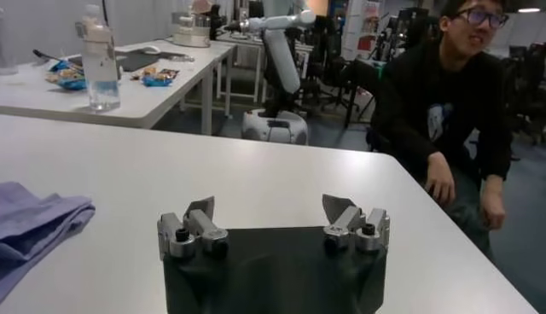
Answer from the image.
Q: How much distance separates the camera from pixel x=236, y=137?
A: 104.9 in
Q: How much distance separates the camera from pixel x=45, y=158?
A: 18.3 in
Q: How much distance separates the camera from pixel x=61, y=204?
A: 14.4 in
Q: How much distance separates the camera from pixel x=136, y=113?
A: 27.4 in
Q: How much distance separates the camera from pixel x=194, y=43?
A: 82.9 in
